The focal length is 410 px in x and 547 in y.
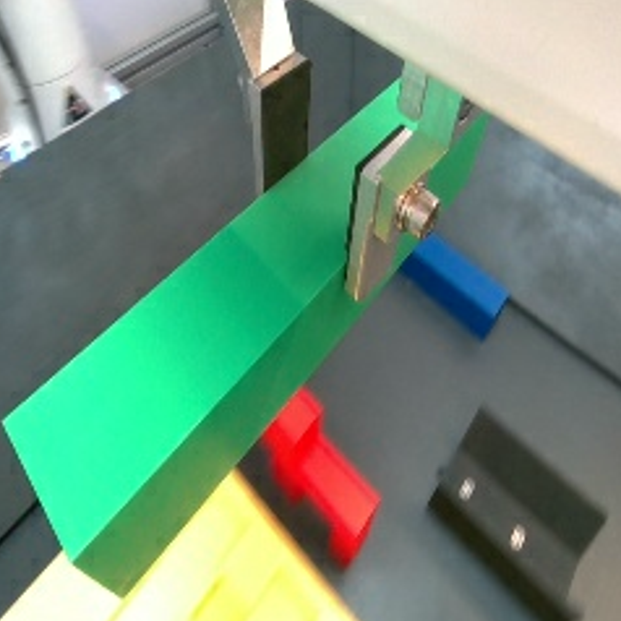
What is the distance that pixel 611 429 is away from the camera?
0.434 m

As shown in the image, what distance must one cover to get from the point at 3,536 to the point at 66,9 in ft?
1.377

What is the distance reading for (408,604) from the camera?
13.78 inches

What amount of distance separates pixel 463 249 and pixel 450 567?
301 millimetres

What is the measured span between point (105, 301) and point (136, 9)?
645 millimetres

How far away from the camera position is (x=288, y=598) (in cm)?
30.9

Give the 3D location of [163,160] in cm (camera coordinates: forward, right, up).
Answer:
(44.2, -16.2, 12.4)

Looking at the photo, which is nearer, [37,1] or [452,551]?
[452,551]

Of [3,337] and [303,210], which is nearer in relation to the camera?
[303,210]

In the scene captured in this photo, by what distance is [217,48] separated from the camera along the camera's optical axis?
0.479 m

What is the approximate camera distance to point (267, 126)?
133 mm

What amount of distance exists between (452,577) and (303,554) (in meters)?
0.132

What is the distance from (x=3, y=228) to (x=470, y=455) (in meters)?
0.468

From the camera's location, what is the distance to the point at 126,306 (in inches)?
16.58

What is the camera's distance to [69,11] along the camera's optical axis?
0.451 metres

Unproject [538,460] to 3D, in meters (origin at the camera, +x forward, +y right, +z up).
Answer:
(0.377, 0.208, -0.103)

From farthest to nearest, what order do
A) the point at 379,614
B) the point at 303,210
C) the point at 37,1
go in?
1. the point at 37,1
2. the point at 379,614
3. the point at 303,210

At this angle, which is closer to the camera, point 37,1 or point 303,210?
point 303,210

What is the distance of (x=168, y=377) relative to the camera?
110 millimetres

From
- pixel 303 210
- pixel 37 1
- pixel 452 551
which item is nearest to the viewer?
pixel 303 210

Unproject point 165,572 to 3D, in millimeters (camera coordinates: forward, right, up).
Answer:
(308, -112, -152)

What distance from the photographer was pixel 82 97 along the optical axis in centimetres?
49.9
